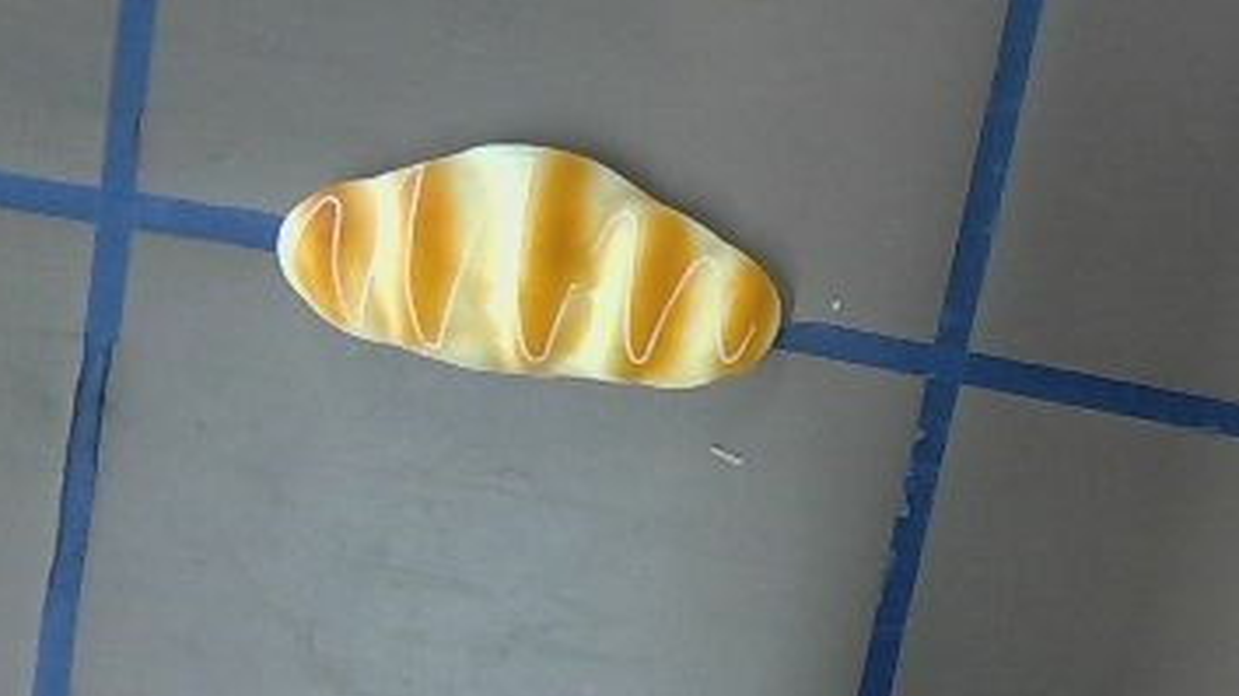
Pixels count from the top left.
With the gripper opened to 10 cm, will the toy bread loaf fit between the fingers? yes
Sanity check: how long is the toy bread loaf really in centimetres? 13.2 cm
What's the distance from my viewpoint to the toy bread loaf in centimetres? 42.9 cm
